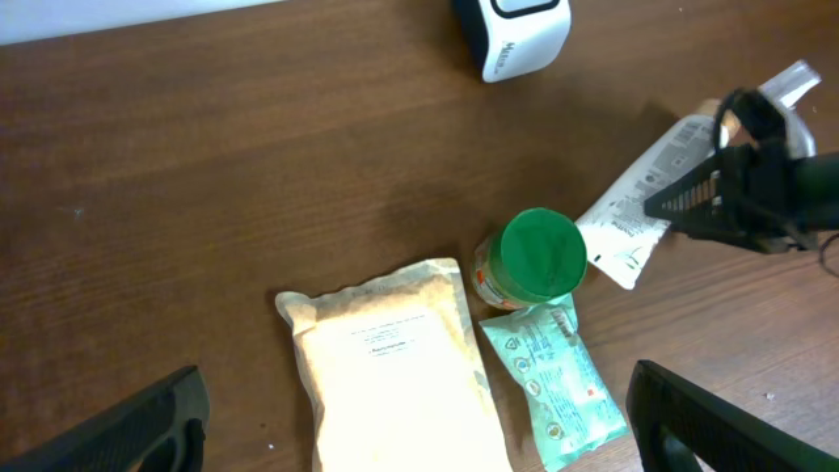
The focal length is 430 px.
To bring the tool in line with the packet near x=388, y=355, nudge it left.
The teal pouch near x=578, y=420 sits 11 inches from the gripper's fingertips.
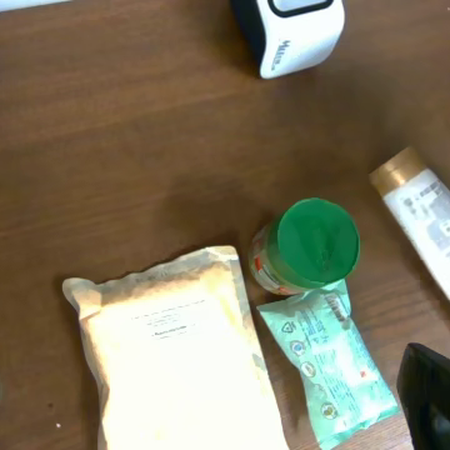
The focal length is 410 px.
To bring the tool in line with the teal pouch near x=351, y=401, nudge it right.
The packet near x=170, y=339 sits 9 inches from the gripper's fingertips.
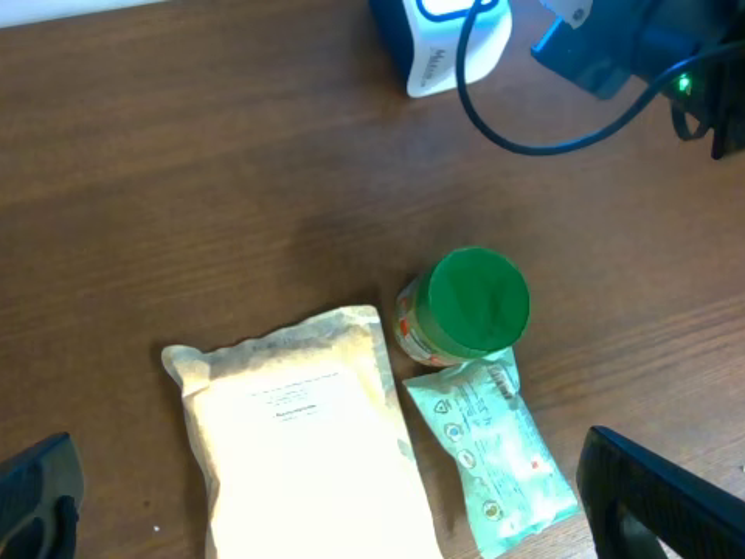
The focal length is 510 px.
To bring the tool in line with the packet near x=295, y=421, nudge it left.
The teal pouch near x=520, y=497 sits 11 inches from the gripper's fingertips.
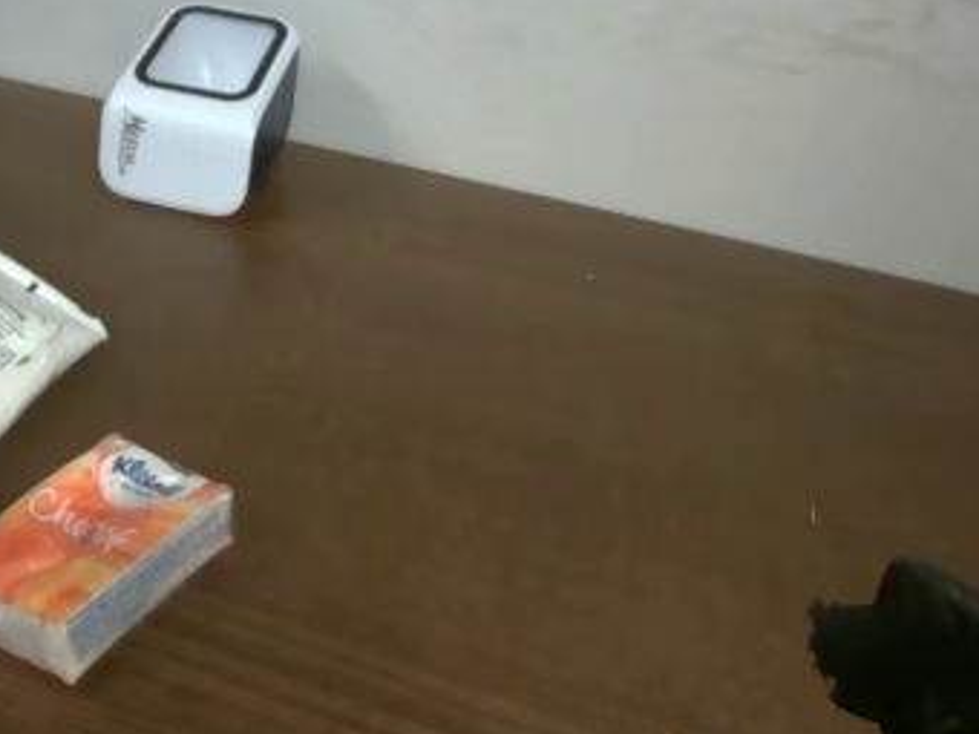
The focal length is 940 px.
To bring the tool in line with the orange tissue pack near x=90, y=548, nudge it left.
